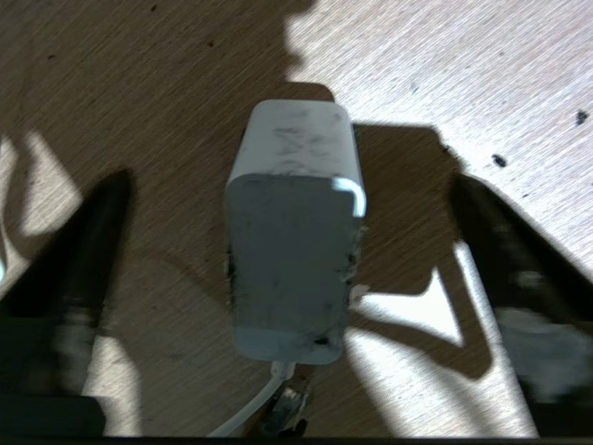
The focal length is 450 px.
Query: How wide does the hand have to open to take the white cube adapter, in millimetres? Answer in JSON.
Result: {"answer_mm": 26}
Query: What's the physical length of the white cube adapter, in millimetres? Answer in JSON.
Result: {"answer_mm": 63}
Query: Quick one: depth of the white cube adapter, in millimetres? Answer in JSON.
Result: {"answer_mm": 82}
